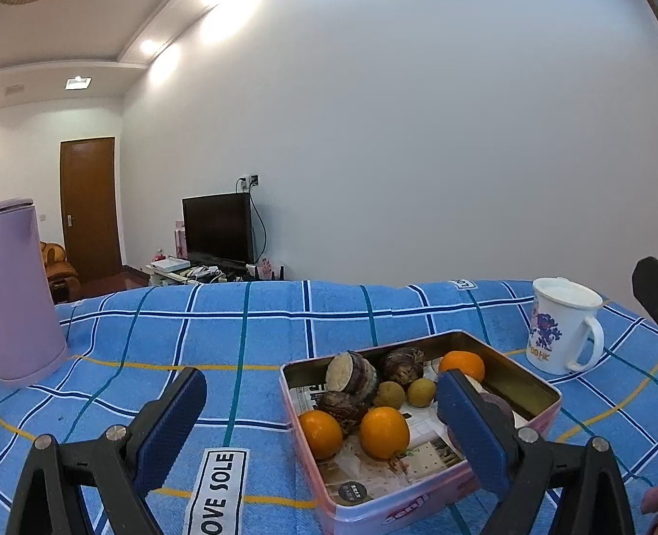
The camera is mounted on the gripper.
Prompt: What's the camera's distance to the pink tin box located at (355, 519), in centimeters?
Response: I'd say 10.4cm.

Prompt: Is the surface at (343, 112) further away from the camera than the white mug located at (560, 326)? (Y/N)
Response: Y

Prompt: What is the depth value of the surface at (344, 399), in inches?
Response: 8.0in.

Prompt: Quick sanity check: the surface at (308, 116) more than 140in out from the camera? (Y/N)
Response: N

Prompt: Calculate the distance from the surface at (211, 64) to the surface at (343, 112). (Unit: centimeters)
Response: My estimate is 145.9cm.

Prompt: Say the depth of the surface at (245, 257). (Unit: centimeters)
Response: 179.3cm from the camera.

